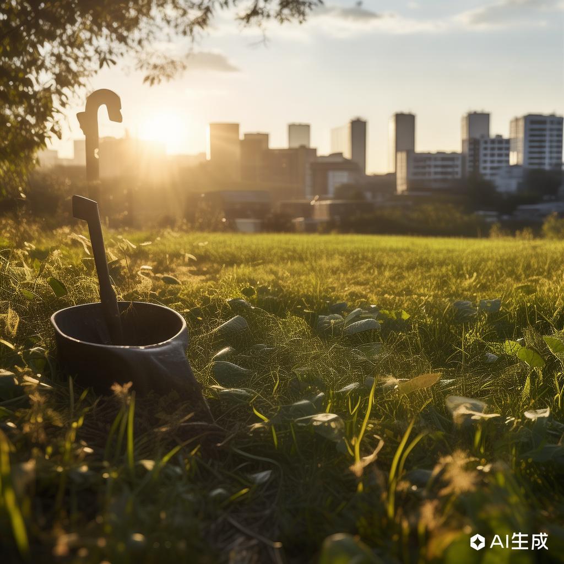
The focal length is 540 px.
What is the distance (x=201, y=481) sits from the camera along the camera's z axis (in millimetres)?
1478

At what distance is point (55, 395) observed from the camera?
189 centimetres

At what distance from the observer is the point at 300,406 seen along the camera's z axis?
1.75 metres

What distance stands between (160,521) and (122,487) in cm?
17

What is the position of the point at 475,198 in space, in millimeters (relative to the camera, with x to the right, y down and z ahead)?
(24210, -10465, 67688)

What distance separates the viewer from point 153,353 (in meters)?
1.77

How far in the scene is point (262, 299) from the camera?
12.0 feet

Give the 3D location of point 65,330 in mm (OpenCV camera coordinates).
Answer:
(-860, 191, 2143)

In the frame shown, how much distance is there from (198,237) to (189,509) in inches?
335

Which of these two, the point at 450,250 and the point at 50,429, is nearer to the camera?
the point at 50,429

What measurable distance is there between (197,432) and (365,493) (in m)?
0.56

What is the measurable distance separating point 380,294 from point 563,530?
322 cm

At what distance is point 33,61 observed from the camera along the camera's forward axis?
4.96 m

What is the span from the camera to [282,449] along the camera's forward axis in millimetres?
1649

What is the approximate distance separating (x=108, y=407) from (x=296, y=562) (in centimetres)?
88

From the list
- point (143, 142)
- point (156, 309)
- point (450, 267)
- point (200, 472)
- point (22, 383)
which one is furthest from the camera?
point (143, 142)

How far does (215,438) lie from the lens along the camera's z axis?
169 centimetres

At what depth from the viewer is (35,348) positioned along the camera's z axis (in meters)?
2.14

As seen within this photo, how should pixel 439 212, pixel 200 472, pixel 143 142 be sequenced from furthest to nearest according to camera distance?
pixel 143 142 > pixel 439 212 > pixel 200 472

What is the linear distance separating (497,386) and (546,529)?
3.80ft

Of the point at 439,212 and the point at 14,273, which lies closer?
the point at 14,273

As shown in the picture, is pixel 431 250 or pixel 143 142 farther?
pixel 143 142

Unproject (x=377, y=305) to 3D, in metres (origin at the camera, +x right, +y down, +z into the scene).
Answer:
(0.63, 0.15, 3.56)
